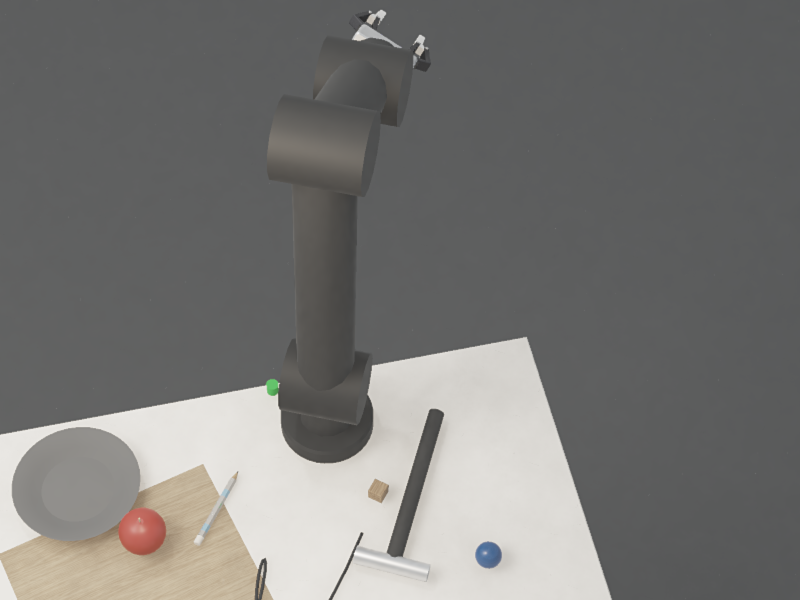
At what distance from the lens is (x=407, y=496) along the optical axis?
242.0 centimetres

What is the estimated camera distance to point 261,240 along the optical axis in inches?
150.50

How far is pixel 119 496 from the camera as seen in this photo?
2.428m

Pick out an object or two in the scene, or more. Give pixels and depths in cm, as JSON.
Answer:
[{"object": "ball", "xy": [488, 555], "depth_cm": 235.4}, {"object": "hammer", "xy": [407, 512], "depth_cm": 240.4}]

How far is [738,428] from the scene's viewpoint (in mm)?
3562

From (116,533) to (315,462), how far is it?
1.030ft

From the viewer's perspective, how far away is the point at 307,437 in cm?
246.0

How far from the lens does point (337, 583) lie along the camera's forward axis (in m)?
2.360

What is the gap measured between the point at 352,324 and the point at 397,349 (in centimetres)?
139.3

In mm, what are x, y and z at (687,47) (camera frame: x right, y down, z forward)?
(740, -650, 4191)

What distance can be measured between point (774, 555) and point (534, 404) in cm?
109.1

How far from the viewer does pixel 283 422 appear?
2.475 metres

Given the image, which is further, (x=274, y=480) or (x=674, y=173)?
(x=674, y=173)

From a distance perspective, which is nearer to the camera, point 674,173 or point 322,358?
point 322,358

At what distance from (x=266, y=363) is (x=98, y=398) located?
37.6 centimetres

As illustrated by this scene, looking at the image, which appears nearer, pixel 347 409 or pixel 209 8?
pixel 347 409

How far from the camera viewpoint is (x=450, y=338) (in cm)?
367.9

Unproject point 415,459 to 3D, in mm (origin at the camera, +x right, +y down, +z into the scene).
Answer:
(23, 241, 2459)
